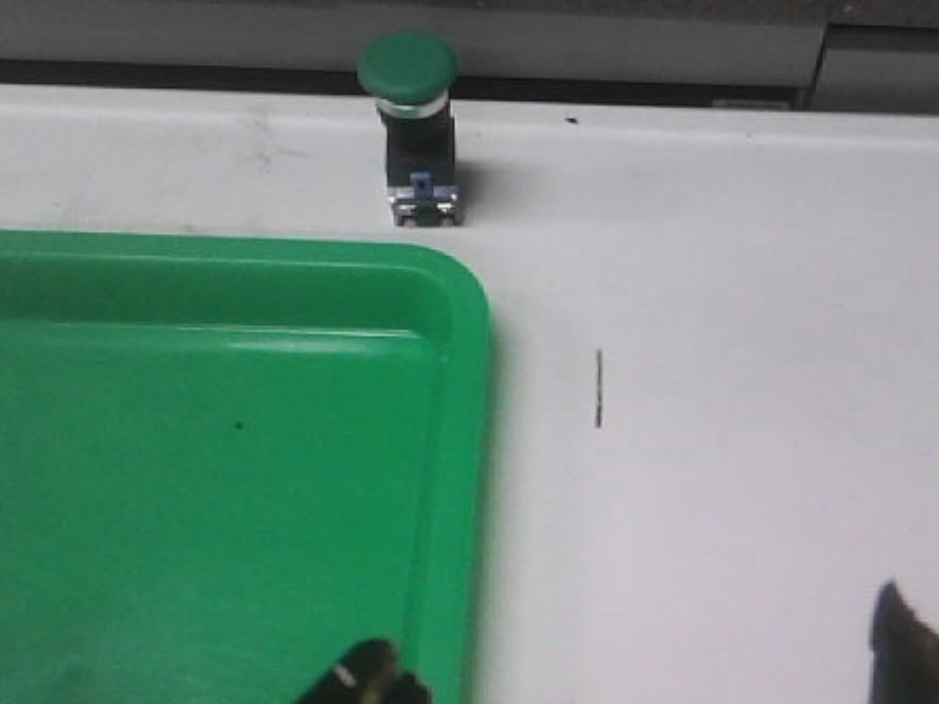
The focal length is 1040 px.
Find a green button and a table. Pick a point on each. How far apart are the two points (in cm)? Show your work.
Green button: pixel (411, 123), depth ≈ 41.4 cm
Table: pixel (904, 364), depth ≈ 43.5 cm
Gap in the image plane ≈ 22.2 cm
Depth gap = 43.5 - 41.4 = 2.1 cm
Straight-line distance = sqrt(gap in the image plane^2 + depth gap^2) = sqrt(22.2^2 + 2.1^2) = 22.3 cm
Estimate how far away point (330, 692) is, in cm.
9.7
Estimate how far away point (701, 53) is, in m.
0.496
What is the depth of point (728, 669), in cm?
35.8
